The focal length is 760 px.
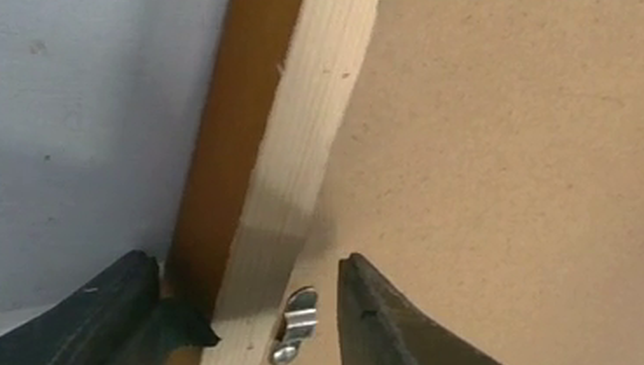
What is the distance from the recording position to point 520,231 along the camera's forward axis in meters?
0.20

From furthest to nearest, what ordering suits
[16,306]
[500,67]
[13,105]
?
[500,67] → [16,306] → [13,105]

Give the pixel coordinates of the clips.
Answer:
(295,325)

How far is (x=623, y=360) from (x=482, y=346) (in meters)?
0.09

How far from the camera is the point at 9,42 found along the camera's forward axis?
106 millimetres

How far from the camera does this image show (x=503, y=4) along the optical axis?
0.15 m

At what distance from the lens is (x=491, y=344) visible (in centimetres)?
22.6

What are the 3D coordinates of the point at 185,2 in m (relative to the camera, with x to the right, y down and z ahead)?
(-0.022, -0.028, 0.118)

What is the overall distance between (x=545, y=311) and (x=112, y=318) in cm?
16.3

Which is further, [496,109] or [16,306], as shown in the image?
[496,109]

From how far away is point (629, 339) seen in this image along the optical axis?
11.02 inches

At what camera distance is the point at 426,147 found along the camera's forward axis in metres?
0.16

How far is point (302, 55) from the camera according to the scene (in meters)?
0.12

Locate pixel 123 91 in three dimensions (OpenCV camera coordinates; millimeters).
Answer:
(-32, -15, 121)

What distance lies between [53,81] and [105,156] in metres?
0.02

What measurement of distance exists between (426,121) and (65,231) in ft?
0.25

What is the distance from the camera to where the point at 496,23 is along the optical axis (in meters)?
0.15

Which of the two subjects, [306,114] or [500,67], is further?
[500,67]
